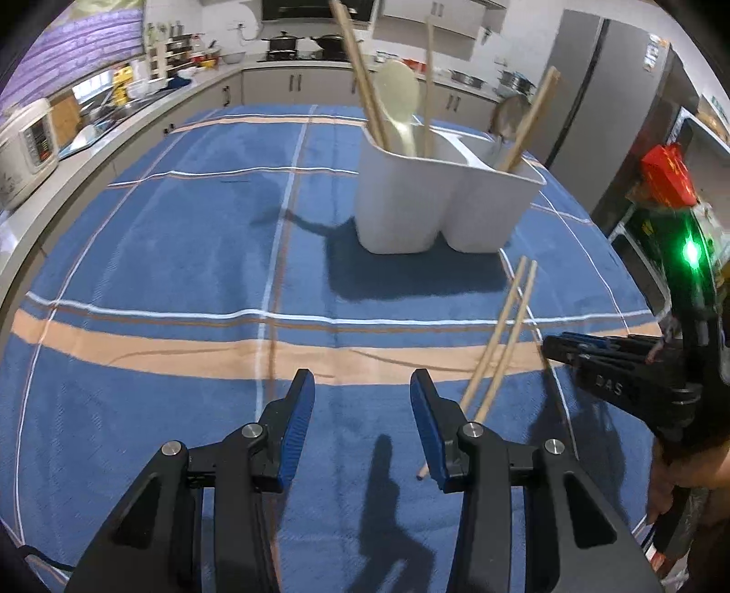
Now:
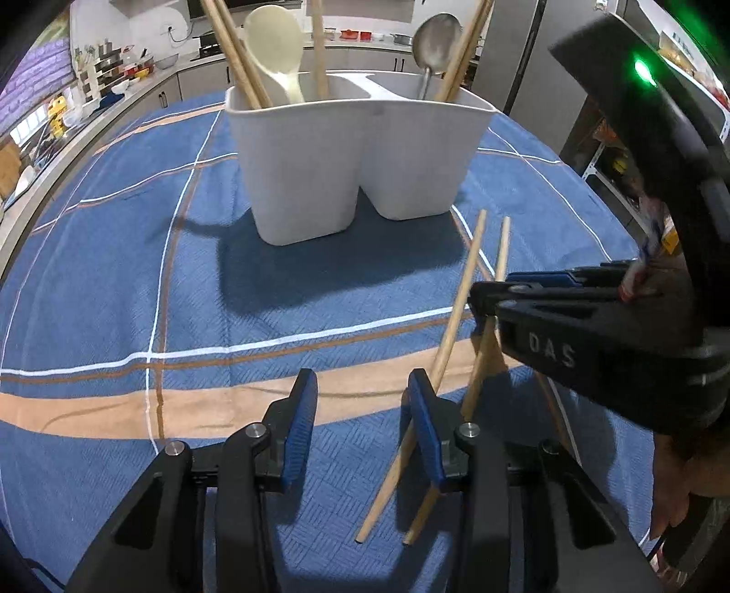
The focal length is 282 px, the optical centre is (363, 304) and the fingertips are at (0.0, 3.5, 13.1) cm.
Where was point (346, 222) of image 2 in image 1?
[427, 246]
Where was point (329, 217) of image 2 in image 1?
[418, 241]
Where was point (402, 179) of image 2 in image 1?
[472, 224]
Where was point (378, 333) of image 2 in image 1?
[445, 328]
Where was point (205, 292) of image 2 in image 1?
[313, 275]
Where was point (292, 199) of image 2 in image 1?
[396, 223]
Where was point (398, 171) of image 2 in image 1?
[470, 218]
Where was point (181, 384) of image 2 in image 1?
[292, 339]
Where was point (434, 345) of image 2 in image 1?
[483, 344]
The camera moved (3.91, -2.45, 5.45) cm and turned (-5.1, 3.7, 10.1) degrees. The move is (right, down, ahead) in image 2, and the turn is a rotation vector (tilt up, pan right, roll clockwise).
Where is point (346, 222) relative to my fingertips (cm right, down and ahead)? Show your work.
In image 1: (427, 246)
Lens distortion: small
Corrected for the turn = (427, 246) rotated by (5.1, -3.7, -10.1) degrees = (396, 211)
Disparity in x = 396 - 346 = 50 px
Pixels from centre = 396 - 363 = 33 px
Depth = (focal length * move right - pixels from centre * move ahead) / disparity = (282 * 3.91 - 33 * 5.45) / 50 = (1102.62 - 179.85) / 50 = 922.77 / 50 = 18.5 cm
Right of the camera ≈ -1.1 cm
Down from the camera ≈ -5.5 cm
From the fingertips = (right, down, depth) - fingertips = (-1.1, -5.5, 18.5) - (0.0, 3.5, 13.1) = (-1.1, -9.0, 5.4) cm
Between the fingers? no
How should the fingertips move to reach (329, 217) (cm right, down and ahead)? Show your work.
In image 1: (418, 241)
Lens distortion: small
Corrected for the turn = (418, 241) rotated by (5.1, -3.7, -10.1) degrees = (386, 208)
Disparity in x = 386 - 329 = 57 px
Pixels from centre = 386 - 363 = 23 px
Depth = (focal length * move right - pixels from centre * move ahead) / disparity = (282 * 3.91 - 23 * 5.45) / 57 = (1102.62 - 125.35) / 57 = 977.27 / 57 = 17.1 cm
Right of the camera ≈ -2.1 cm
Down from the camera ≈ -5.5 cm
From the fingertips = (right, down, depth) - fingertips = (-2.1, -5.5, 17.1) - (0.0, 3.5, 13.1) = (-2.1, -9.0, 4.0) cm
Between the fingers? no
